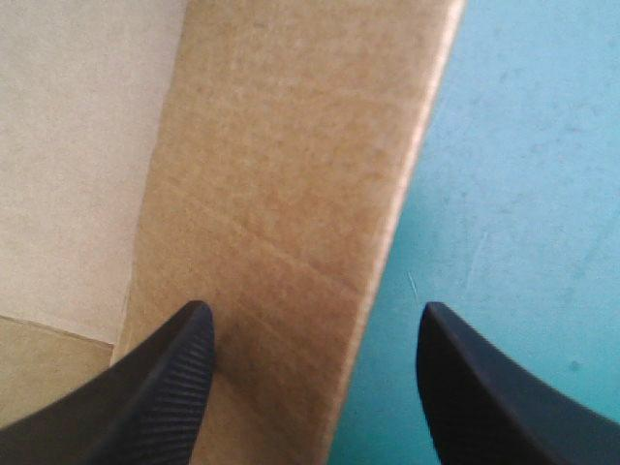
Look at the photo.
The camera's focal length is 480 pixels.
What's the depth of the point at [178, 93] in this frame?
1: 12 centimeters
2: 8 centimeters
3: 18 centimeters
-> 3
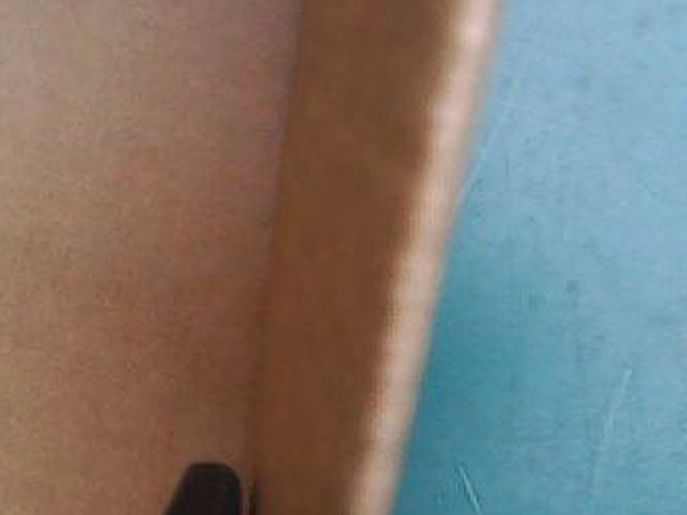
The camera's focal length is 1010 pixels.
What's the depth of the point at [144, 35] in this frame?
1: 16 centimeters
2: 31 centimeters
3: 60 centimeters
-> 1
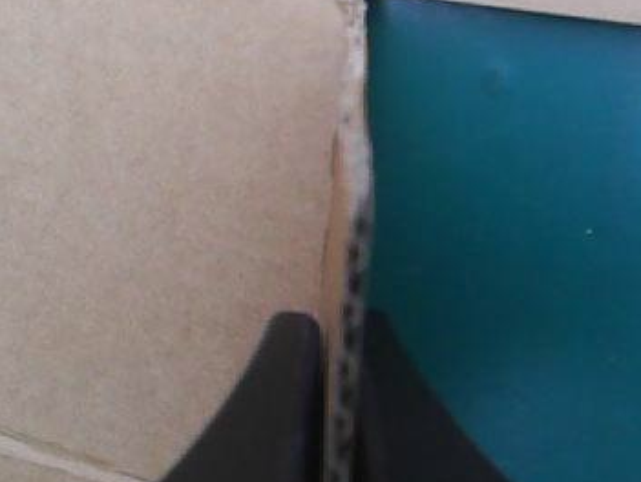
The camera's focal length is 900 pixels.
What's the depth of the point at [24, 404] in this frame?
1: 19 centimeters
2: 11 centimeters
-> 1
